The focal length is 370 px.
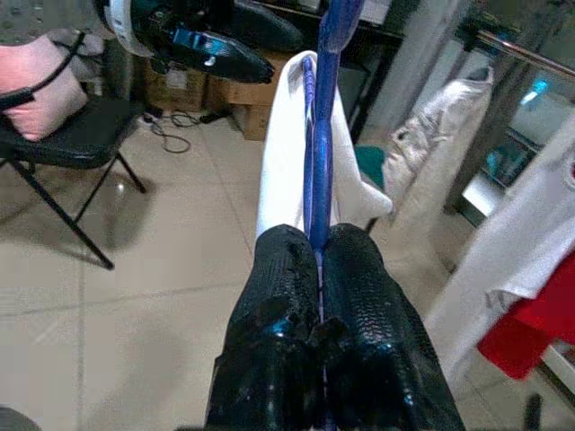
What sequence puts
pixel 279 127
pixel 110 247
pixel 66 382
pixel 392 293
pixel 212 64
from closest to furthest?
1. pixel 392 293
2. pixel 279 127
3. pixel 212 64
4. pixel 66 382
5. pixel 110 247

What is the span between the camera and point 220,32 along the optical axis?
0.867 ft

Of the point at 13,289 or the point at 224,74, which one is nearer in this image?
the point at 224,74

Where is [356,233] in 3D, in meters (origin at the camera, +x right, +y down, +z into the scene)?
(0.017, 0.005, 0.089)

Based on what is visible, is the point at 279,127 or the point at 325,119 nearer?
the point at 325,119

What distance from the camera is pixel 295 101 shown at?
0.486 ft

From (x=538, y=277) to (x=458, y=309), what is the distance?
8.57 inches

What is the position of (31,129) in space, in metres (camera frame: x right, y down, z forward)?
(-0.612, -0.198, 0.854)

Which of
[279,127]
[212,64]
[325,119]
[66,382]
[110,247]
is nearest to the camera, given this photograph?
[325,119]

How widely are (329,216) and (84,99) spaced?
1.142 meters

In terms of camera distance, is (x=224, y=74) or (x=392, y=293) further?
(x=224, y=74)

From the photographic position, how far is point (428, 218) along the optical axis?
866mm

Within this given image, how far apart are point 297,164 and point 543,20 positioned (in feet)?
5.331

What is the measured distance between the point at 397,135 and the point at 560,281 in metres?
0.416

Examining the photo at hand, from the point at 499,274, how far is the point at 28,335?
43.07 inches

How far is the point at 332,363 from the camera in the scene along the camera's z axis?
61 mm

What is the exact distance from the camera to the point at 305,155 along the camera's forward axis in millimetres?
121

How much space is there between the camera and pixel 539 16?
1.297 m

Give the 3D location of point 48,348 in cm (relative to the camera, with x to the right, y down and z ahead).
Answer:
(-60.1, 34.3, 89.6)

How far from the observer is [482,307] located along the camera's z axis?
0.662m

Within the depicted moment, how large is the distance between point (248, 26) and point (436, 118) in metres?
0.558

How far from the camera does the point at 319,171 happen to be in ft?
0.325

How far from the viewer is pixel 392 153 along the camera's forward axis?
2.717ft
